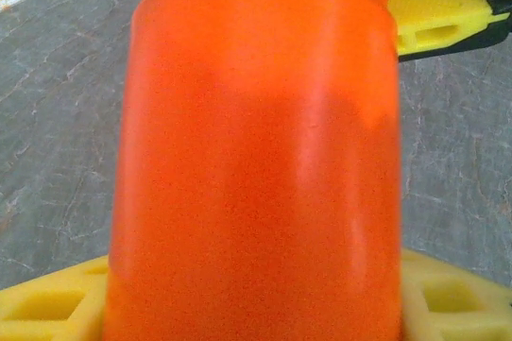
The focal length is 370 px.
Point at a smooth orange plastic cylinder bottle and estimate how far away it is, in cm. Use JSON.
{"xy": [256, 227], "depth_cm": 5.2}
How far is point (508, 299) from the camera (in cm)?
6.1
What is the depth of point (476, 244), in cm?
26.4
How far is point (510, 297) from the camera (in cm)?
6.2
